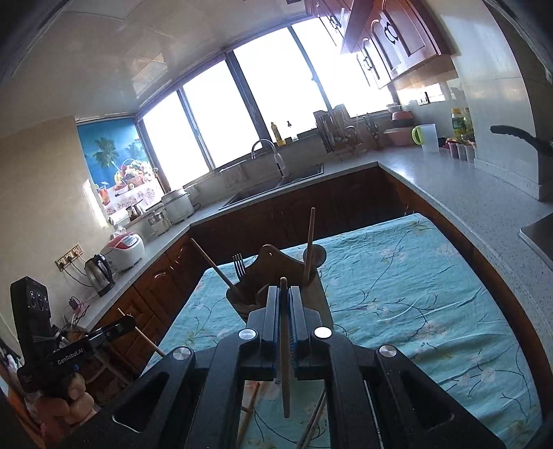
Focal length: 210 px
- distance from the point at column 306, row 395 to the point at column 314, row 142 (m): 1.7
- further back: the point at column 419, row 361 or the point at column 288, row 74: point at column 288, row 74
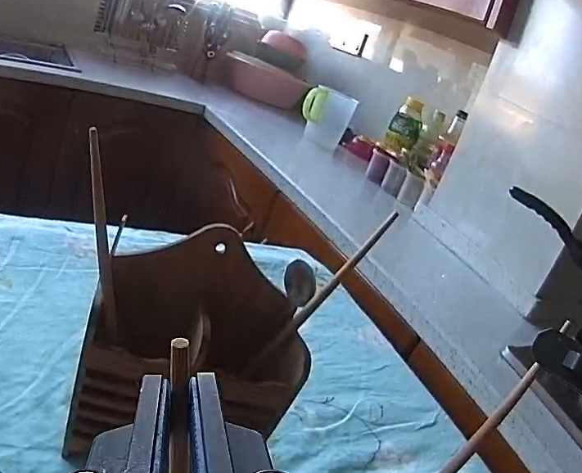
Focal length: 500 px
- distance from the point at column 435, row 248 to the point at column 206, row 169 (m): 0.6
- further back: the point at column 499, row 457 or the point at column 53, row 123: point at column 53, row 123
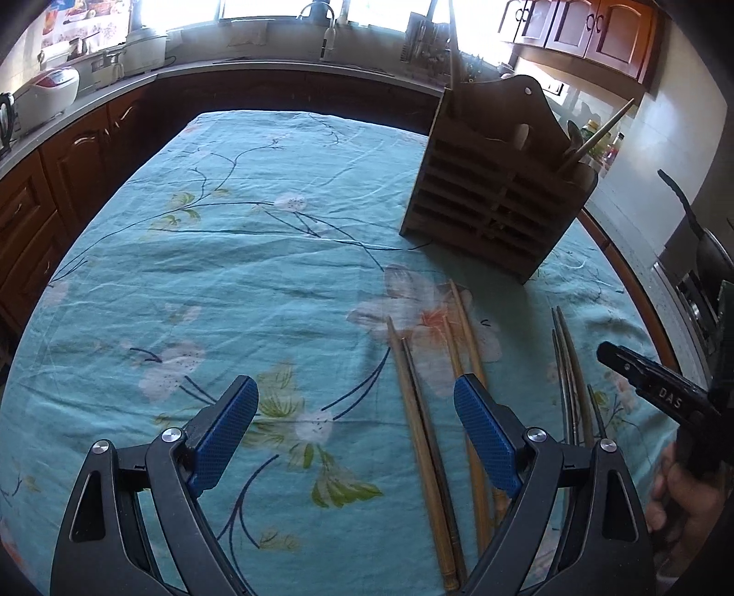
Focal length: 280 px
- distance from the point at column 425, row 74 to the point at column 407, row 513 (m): 1.7
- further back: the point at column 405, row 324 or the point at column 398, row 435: point at column 405, row 324
